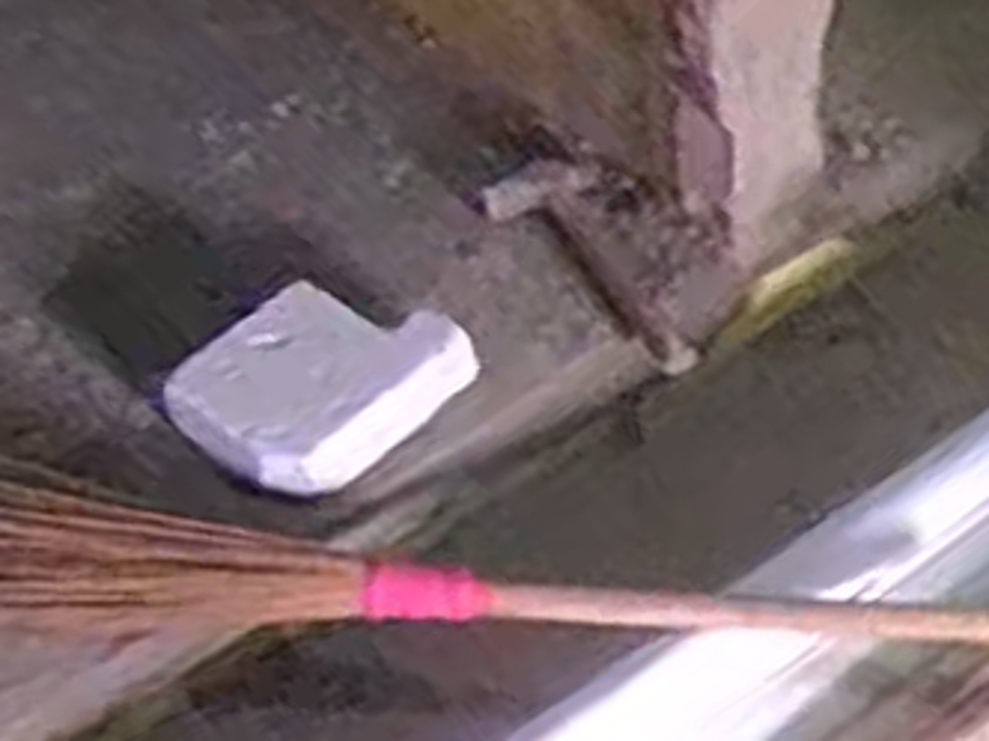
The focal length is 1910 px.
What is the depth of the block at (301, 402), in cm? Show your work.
Edges: (223, 469), (440, 313)
True span ≈ 26.6 cm
Span in the image = √((440 − 223)² + (469 − 313)²) = 267 px
Distance from the camera = focal length × true span / span in the image = 1910 × 26.6 / 267 = 190.3 cm
